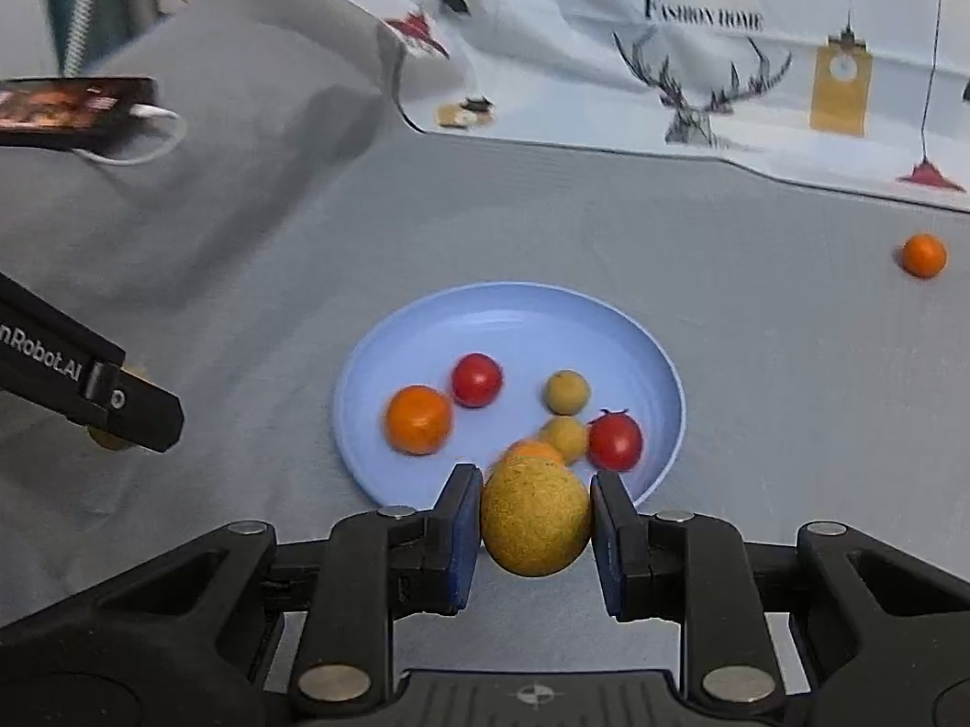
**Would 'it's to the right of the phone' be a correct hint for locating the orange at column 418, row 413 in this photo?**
Yes

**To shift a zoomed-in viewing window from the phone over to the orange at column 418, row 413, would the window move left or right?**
Right

